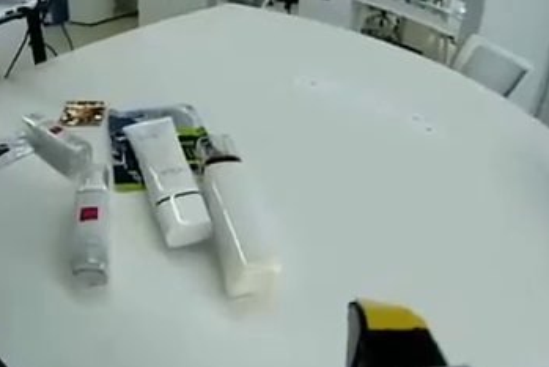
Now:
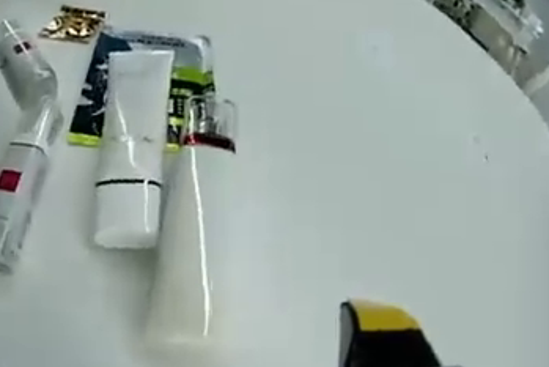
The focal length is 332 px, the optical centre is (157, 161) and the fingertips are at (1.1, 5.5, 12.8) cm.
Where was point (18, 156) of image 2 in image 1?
[89, 198]
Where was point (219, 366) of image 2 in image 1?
[285, 301]
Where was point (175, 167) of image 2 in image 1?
[204, 185]
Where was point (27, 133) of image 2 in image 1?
[86, 184]
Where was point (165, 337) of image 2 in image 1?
[241, 290]
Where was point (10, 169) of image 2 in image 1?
[87, 206]
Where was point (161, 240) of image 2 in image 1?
[215, 229]
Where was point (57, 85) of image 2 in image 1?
[91, 155]
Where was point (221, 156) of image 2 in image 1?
[234, 166]
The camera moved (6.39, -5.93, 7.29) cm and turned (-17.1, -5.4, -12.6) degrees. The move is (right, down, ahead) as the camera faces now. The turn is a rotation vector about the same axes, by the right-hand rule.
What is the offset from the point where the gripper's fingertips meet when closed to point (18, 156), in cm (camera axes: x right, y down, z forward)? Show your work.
In image 1: (89, 198)
Lens distortion: too large to triangulate
Depth by eye: about 20.4 cm
Right of the camera: about -9.1 cm
Down from the camera: about -0.3 cm
Offset = (right, down, depth) - fingertips = (-9.1, -0.3, 20.4) - (1.1, 5.5, 12.8) = (-10.2, -5.8, 7.6) cm
Is that point where the fingertips would close? no
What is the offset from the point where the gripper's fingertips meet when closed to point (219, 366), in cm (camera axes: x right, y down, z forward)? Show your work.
In image 1: (285, 301)
Lens distortion: large, but it mostly cancels out here
Without the rotation = (285, 301) rotated by (17.1, 5.4, 12.6) degrees = (287, 224)
Shift in y = 224 - 366 = -142 px
Pixels from centre = 224 - 161 = 63 px
Depth = (focal length * move down - pixels from centre * move ahead) / shift = (332 * (-5.93) - 63 * 7.29) / (-142) = (-1968.76 - 459.27) / (-142) = -2428.03 / (-142) = 17.1 cm
Right of the camera: about 3.8 cm
Down from the camera: about 12.4 cm
Offset = (right, down, depth) - fingertips = (3.8, 12.4, 17.1) - (1.1, 5.5, 12.8) = (2.7, 6.9, 4.3) cm
Is that point where the fingertips would close? no
